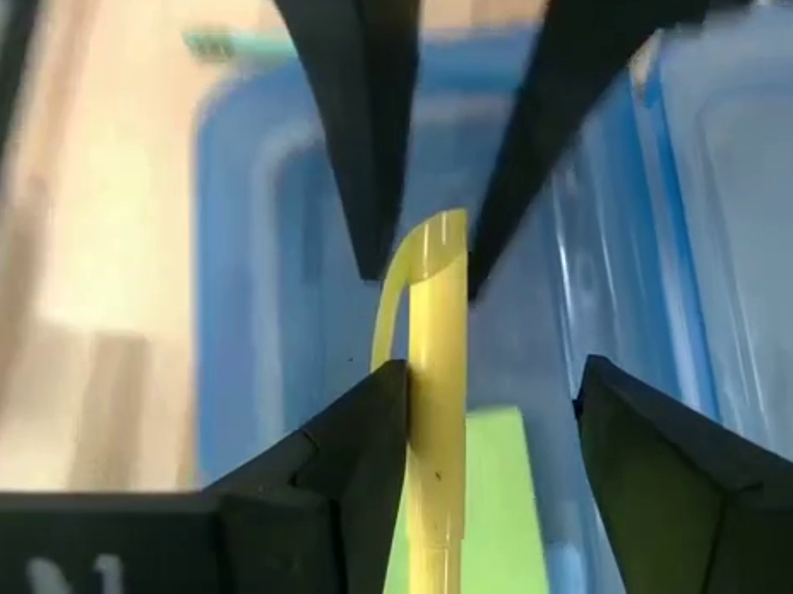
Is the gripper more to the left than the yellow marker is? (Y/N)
N
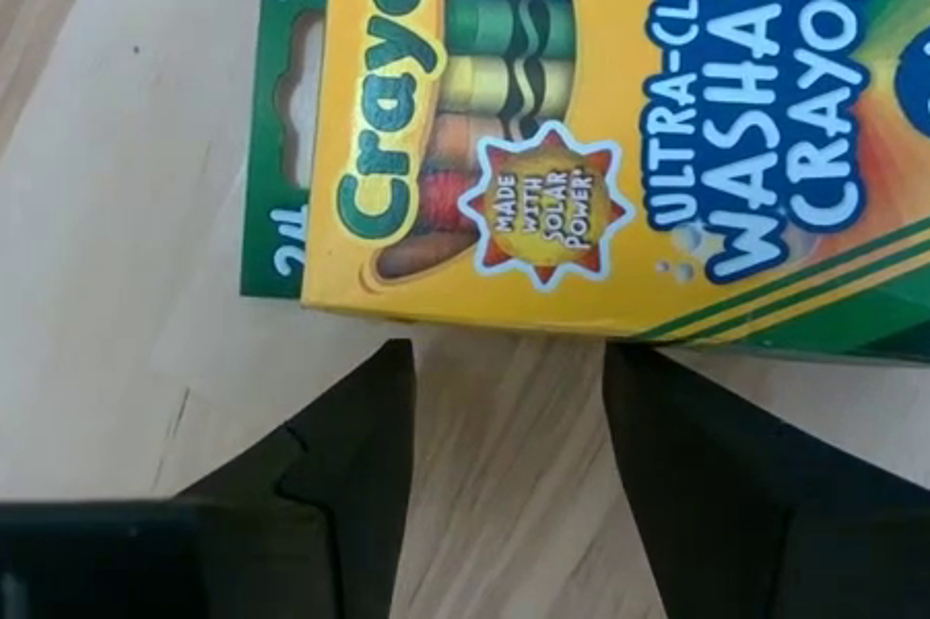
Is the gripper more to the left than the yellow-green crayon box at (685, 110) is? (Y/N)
Y
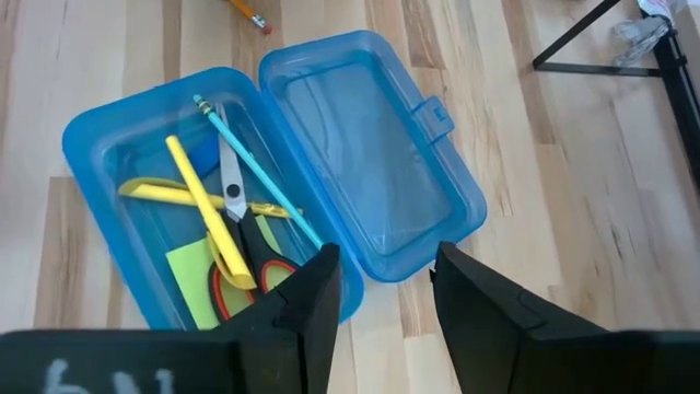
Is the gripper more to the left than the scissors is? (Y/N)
N
